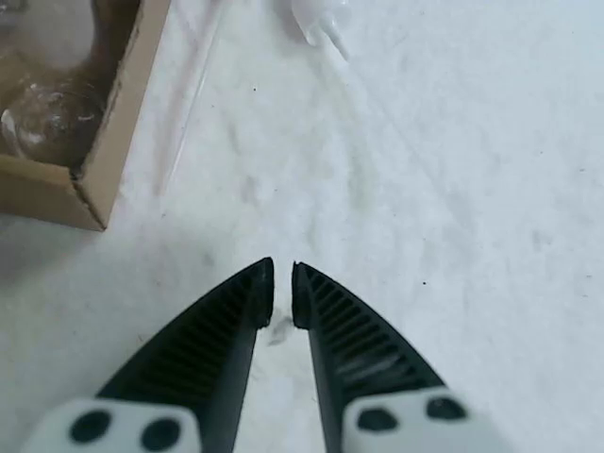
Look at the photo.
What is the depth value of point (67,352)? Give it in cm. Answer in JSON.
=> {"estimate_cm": 16.4}
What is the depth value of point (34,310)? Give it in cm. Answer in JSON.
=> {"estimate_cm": 16.5}
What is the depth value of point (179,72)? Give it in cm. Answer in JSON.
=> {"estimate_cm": 20.6}
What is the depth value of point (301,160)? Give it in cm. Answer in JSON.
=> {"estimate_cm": 21.3}
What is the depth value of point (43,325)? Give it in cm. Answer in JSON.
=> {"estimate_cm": 16.4}
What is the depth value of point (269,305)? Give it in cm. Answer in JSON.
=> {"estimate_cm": 13.3}
